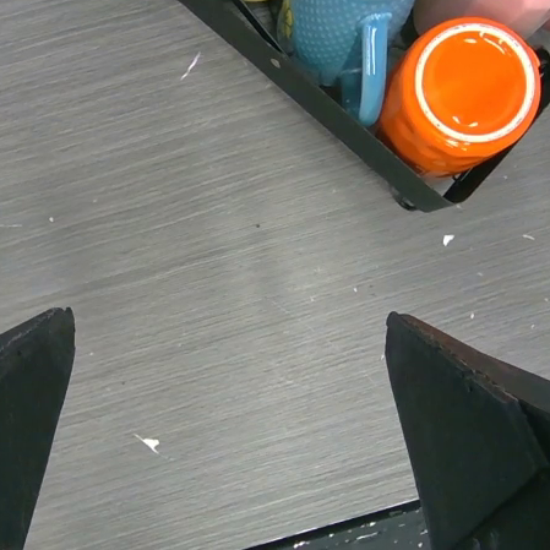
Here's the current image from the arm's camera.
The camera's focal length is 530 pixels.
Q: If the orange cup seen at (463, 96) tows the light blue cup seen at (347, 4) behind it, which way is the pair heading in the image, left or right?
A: Right.
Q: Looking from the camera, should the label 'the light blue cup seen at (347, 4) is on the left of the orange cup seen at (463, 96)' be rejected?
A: No.
